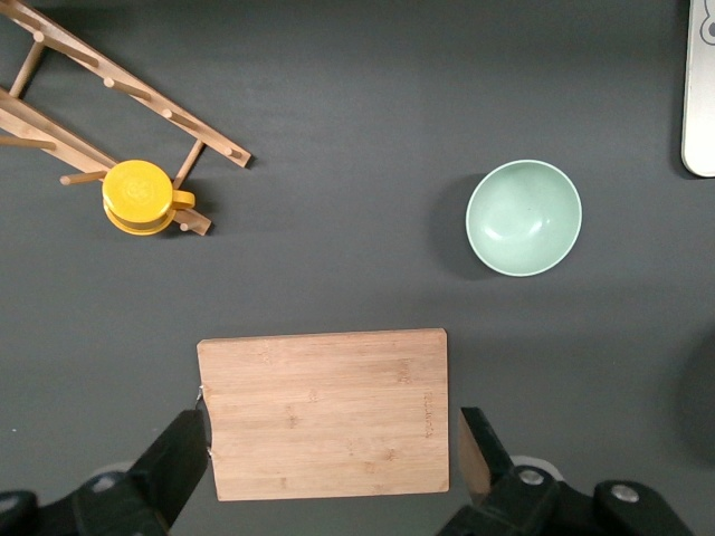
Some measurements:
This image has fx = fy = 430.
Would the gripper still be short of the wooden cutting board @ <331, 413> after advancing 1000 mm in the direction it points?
Nope.
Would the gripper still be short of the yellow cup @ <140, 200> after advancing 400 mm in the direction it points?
Nope.
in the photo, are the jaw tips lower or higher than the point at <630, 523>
Higher.
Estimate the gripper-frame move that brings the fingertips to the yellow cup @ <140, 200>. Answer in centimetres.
21.9 cm left / 11.2 cm up / 29.3 cm forward.
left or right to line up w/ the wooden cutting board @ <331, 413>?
Left.
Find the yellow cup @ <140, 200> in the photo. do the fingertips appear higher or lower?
Lower.
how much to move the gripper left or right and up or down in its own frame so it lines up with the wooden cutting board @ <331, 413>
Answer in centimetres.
3.1 cm left / 16.6 cm down.
